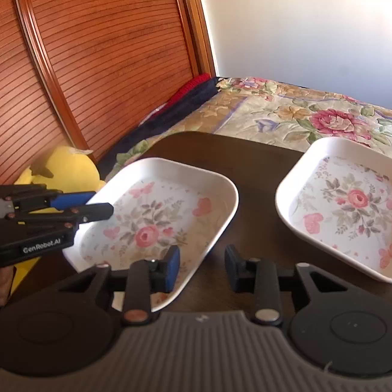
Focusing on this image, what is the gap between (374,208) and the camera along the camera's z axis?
6.06 inches

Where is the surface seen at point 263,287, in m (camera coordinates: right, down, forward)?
(0.023, 0.032, 0.071)

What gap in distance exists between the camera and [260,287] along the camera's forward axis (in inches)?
2.77

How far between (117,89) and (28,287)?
716 millimetres

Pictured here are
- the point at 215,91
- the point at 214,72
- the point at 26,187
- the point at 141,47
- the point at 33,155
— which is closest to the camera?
the point at 26,187

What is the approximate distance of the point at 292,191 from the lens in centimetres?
18.1

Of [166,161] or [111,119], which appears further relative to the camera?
[111,119]

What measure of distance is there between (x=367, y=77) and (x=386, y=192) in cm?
170.4

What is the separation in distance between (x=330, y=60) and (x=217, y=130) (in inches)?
51.94

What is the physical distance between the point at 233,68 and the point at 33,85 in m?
1.744

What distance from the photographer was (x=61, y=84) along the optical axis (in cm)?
52.0

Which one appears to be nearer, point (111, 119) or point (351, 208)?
point (351, 208)

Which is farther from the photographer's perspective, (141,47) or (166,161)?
(141,47)

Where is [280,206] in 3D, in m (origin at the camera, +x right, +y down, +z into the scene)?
(0.065, 0.008, 0.164)

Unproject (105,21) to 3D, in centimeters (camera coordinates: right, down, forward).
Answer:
(-31.2, -59.0, 53.4)

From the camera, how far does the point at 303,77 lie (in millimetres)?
1459

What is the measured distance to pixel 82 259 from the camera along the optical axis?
0.161m

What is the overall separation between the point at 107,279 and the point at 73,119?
2.237 feet

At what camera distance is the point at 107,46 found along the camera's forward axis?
0.588m

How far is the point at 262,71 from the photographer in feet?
5.362

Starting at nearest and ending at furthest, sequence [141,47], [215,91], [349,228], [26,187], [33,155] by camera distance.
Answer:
[349,228] < [26,187] < [33,155] < [141,47] < [215,91]

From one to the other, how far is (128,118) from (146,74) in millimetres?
192

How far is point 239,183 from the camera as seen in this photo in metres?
0.215
